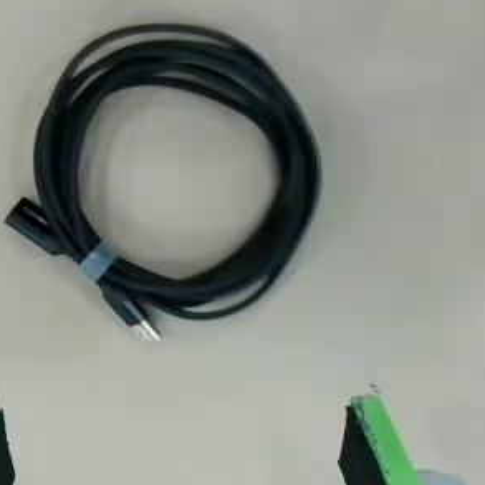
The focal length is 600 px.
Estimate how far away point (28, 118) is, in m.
0.288
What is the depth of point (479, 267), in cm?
30.7
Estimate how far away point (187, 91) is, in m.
0.285
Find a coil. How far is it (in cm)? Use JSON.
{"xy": [176, 174], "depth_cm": 29.4}
